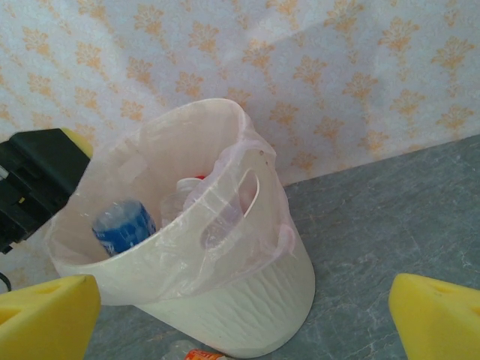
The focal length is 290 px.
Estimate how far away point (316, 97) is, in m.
0.54
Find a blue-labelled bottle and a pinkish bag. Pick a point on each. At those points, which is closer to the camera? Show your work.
Blue-labelled bottle: at (123, 224), depth ≈ 32.4 cm
Pinkish bag: at (259, 161), depth ≈ 28.0 cm
Depths: 28.0 < 32.4
Closer: pinkish bag
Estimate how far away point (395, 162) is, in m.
0.57
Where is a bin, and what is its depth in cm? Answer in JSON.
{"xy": [248, 299], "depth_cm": 31.4}
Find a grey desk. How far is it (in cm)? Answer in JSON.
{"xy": [404, 202], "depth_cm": 49.5}
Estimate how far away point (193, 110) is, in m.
0.42
